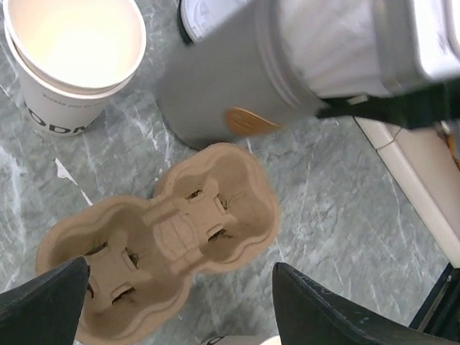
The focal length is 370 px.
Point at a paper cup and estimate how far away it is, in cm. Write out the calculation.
Pixel: (82, 43)
Endpoints: (16, 45), (145, 45)
Size in the image = 145 - 16 = 129 px
Physical size ≈ 8.1 cm
Depth = focal length × physical size / size in the image = 370 × 8.1 / 129 = 23.2 cm
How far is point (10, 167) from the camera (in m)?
0.32
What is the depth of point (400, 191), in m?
0.54
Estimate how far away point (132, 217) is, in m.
0.30
